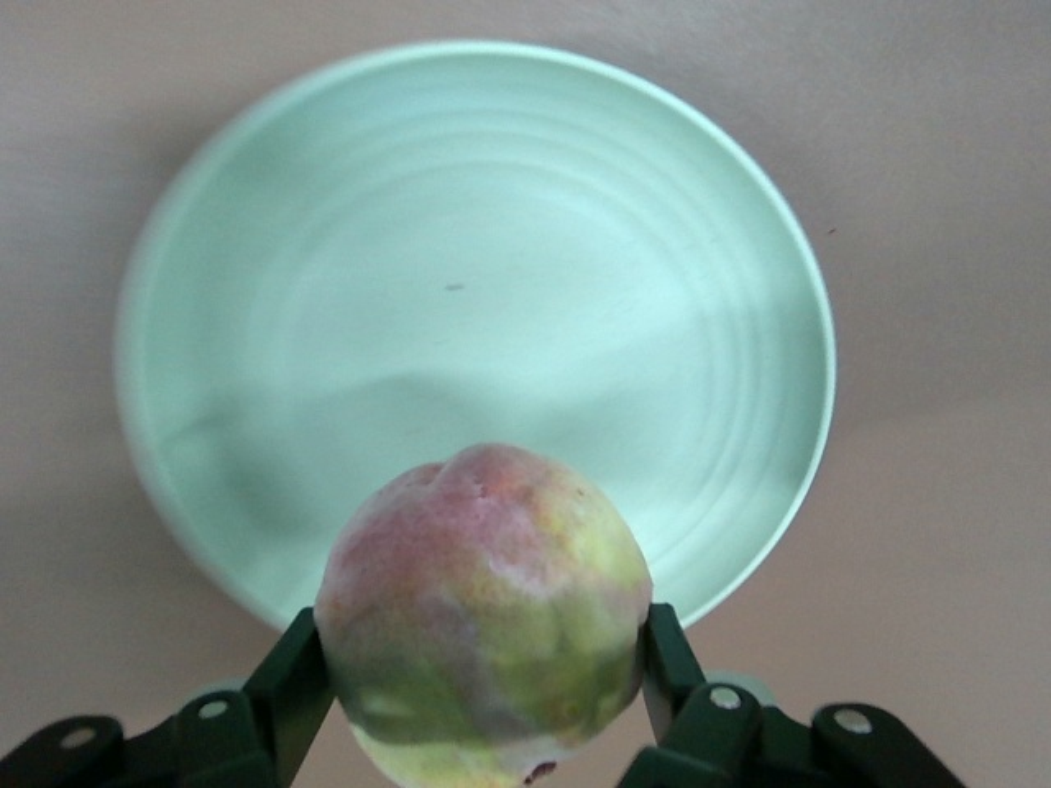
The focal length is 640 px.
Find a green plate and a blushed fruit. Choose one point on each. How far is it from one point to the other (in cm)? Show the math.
Green plate: at (454, 245), depth ≈ 20.7 cm
Blushed fruit: at (483, 603), depth ≈ 12.5 cm
Offset in the image plane ≈ 9.1 cm
Depth offset = 20.7 − 12.5 = 8.2 cm
Straight-line distance = √(offset in the image plane² + depth offset²) = √(9.1² + 8.2²) = 12.2 cm
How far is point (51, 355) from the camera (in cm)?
22.1
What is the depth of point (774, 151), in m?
0.199
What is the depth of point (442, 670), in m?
0.121
